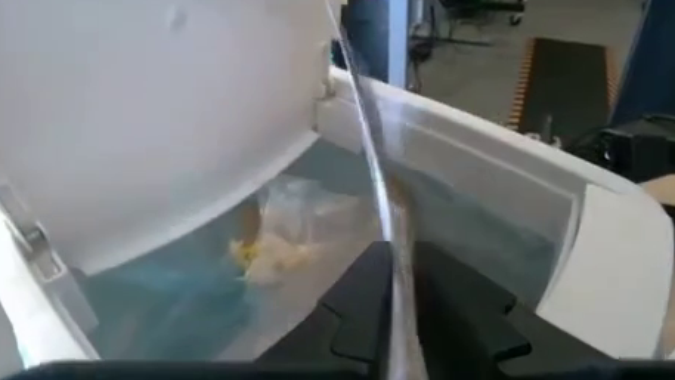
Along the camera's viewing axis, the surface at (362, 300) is 7.5 cm out.
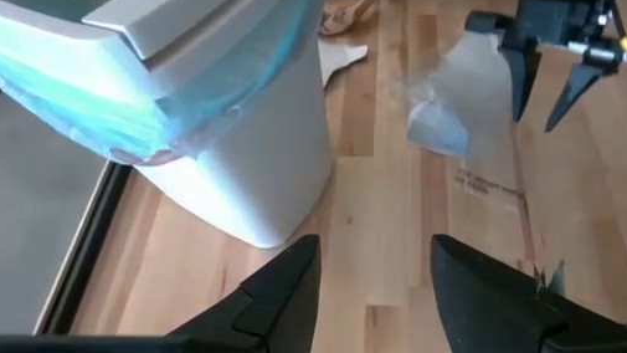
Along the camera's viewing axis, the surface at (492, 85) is 51.6 cm out.
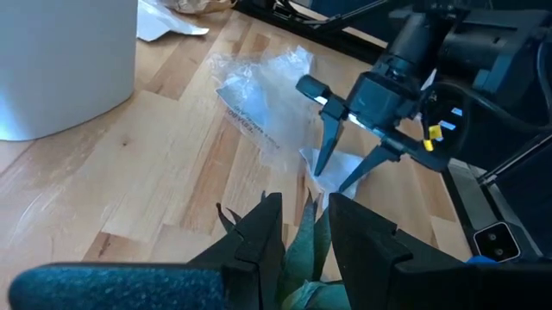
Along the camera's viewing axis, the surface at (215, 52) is 44.4 cm out.
